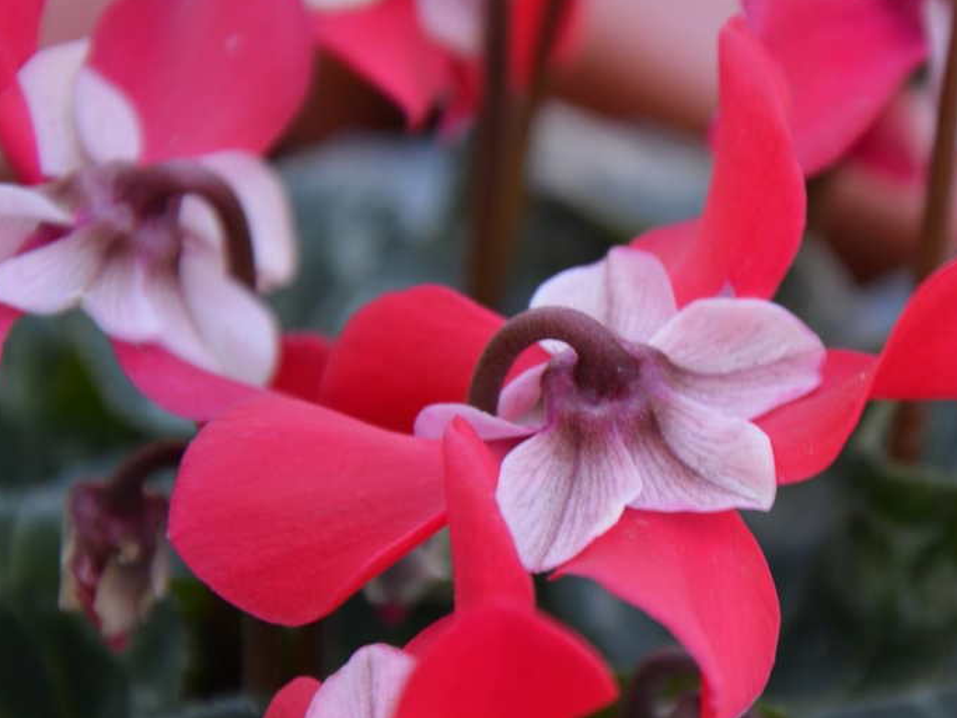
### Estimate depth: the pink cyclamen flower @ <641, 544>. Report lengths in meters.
approximately 0.111m

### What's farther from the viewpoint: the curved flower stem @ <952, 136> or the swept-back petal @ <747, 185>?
the curved flower stem

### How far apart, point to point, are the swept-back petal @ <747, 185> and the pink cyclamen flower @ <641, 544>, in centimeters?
approximately 2.0cm

